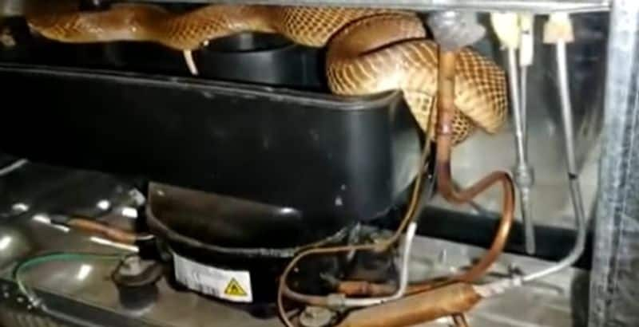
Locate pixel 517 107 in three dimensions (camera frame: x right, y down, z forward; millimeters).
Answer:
(147, -42, 633)

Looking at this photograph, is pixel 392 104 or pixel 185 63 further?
pixel 185 63

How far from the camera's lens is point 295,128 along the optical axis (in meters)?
0.64

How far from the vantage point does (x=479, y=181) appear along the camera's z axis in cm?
78

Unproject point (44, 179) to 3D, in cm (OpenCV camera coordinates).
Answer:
(-34, 2, 106)

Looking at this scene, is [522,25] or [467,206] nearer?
[522,25]

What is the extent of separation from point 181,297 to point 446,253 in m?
0.27

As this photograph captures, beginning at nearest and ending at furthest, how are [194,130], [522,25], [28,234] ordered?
[522,25], [194,130], [28,234]

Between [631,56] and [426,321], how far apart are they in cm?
31

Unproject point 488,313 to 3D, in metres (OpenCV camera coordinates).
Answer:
(0.15, 0.14, 0.78)

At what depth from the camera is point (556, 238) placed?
2.85 ft

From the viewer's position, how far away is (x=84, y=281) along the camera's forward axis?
906 mm

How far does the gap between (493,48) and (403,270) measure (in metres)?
0.22

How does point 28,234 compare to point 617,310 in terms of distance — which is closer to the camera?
point 617,310

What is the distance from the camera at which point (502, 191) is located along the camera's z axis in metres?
0.85

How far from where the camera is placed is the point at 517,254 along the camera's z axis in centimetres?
87

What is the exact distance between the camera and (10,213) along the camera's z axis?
1.04 metres

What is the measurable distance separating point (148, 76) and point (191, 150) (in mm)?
69

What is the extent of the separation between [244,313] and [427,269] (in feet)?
0.62

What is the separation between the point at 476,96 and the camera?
26.2 inches

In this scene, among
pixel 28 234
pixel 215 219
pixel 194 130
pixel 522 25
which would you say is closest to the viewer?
pixel 522 25

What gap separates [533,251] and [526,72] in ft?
0.63

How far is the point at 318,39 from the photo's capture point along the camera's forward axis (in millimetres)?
742
